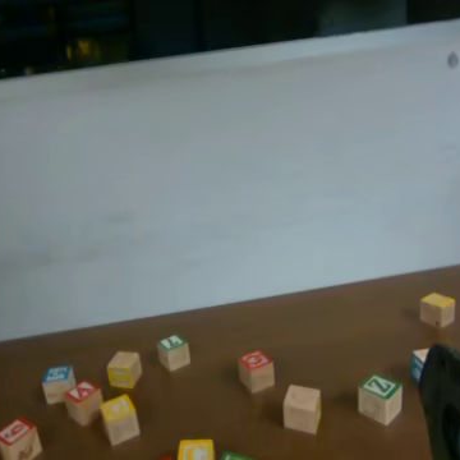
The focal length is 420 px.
Work out how far the block at (378, 390) is from the camera's viewpoint.
Answer: 40.2 cm
Work out how far the red-lettered cube at (83, 396) is from the camera's viewpoint.
Answer: 45.1 cm
I'd like to know the width of the block at (378, 390).
Answer: 4.3 cm
